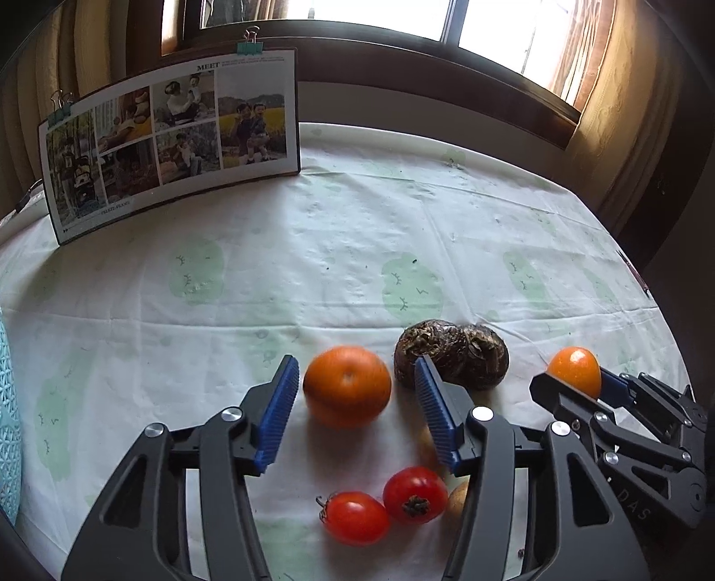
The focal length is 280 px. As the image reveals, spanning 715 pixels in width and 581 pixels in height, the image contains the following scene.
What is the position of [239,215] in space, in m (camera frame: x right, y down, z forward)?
(-0.098, -0.066, 0.212)

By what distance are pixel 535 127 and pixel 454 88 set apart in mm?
287

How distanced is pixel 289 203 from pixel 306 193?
0.02 m

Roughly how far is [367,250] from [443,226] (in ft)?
0.28

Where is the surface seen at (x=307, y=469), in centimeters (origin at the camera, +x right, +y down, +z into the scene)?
(-2.2, 8.1, 10.6)

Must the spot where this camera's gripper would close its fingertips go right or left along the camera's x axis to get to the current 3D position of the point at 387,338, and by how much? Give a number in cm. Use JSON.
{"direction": "right", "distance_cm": 1.9}

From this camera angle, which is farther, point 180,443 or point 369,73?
point 369,73

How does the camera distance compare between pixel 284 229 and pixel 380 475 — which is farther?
pixel 284 229

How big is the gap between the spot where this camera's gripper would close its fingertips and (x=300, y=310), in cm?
5.1

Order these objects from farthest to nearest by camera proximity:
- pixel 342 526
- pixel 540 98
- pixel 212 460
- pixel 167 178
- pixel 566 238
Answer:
pixel 540 98 > pixel 566 238 > pixel 167 178 > pixel 342 526 > pixel 212 460

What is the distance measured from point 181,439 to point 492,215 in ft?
1.08

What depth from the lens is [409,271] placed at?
0.20 m

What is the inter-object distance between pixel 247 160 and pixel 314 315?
7.21 inches

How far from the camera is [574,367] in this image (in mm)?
110

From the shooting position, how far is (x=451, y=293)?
18.9cm

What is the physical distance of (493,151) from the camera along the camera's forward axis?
0.62 meters

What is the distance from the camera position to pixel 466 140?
596 mm

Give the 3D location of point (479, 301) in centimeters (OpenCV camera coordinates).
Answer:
(9.2, 0.7, 18.8)

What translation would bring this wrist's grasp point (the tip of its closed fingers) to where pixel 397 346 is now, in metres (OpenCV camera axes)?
(0.023, -0.007, 0.010)

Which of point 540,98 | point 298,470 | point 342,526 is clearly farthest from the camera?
point 540,98

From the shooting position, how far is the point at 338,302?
0.559 feet

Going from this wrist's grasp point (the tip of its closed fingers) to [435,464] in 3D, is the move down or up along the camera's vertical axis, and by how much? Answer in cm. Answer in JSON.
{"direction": "down", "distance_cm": 5.1}

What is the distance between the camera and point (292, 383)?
0.10 m

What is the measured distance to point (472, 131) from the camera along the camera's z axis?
57.7 cm

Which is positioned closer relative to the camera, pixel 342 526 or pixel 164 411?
pixel 342 526

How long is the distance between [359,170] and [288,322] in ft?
0.67

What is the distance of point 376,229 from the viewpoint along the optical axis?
8.77 inches
